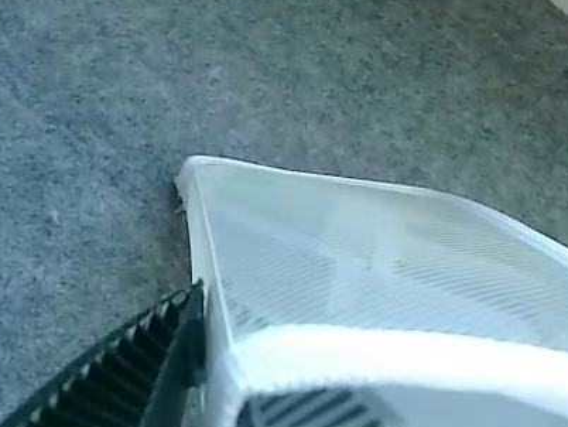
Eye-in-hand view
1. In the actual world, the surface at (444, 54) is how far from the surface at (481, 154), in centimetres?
About 7.6 centimeters apart.
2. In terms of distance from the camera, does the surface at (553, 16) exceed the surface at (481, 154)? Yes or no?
yes
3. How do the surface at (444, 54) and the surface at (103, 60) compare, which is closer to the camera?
The nearer one is the surface at (103, 60).
